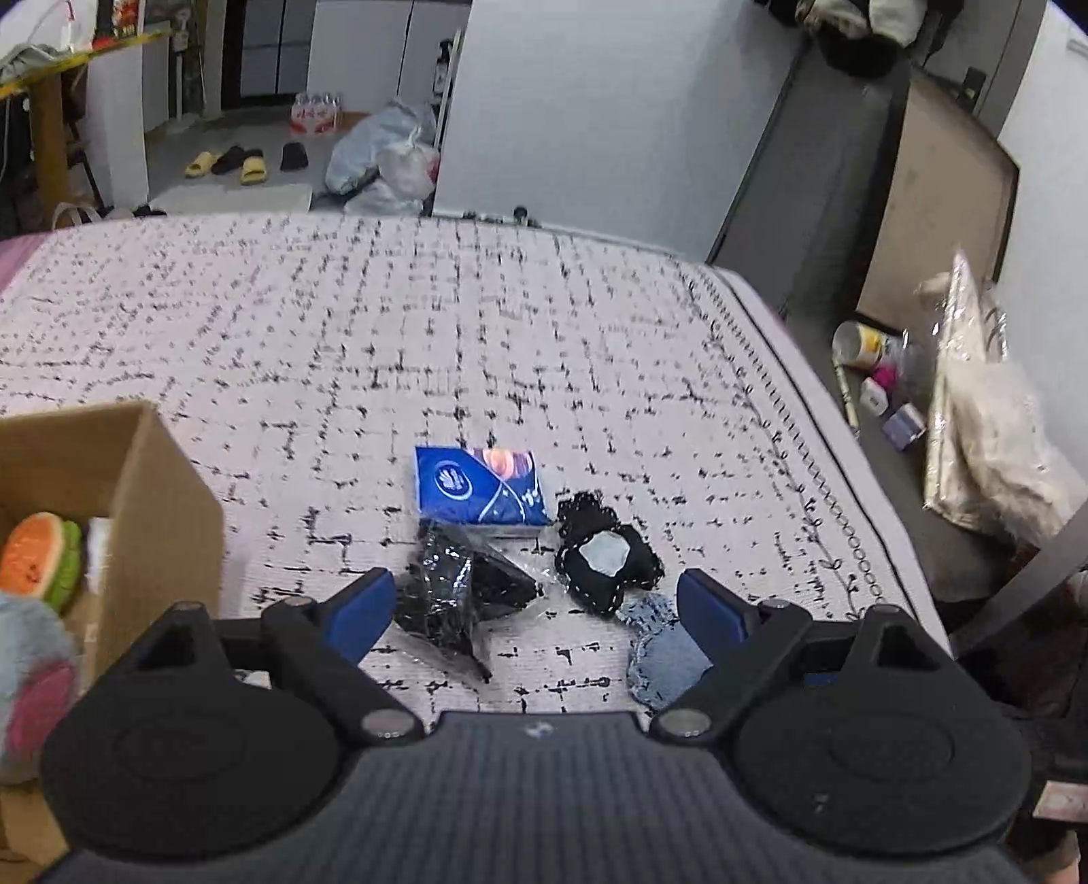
Query: Longest visible extent of the blue tissue pack at <462, 486>?
(A) 4.5 centimetres
(B) 10.6 centimetres
(C) 6.9 centimetres
(D) 3.0 centimetres
Result: (C) 6.9 centimetres
